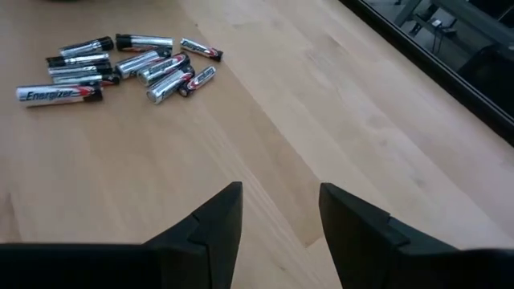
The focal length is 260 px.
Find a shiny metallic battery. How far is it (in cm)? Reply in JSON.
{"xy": [127, 67], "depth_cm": 21.7}
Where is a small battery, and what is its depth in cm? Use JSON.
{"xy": [156, 71], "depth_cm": 22.2}
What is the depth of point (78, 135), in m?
0.18
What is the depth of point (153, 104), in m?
0.22
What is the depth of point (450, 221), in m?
0.24
